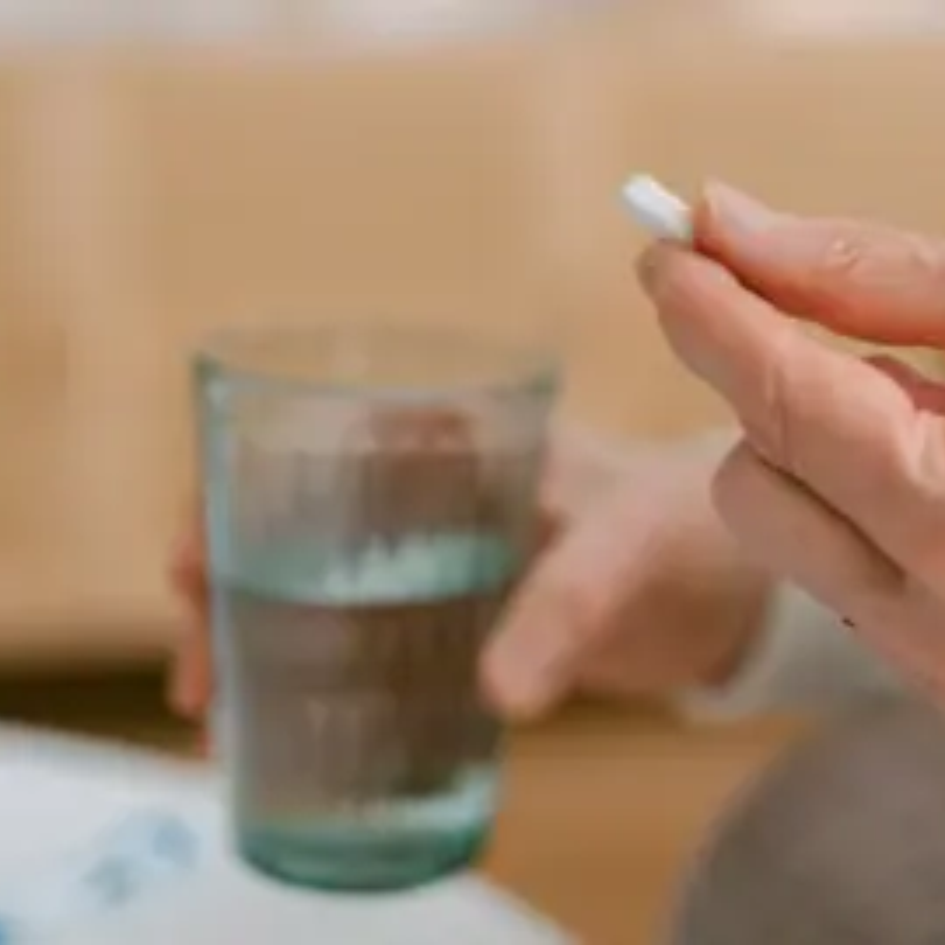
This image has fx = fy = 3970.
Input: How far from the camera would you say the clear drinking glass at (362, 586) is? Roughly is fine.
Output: Looks like 83 centimetres.
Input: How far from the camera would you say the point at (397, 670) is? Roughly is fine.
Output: Looks like 84 centimetres.
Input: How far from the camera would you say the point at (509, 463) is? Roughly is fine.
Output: Looks like 84 centimetres.
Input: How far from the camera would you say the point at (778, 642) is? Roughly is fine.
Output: Looks like 93 centimetres.
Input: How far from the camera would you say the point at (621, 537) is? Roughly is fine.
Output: Looks like 88 centimetres.
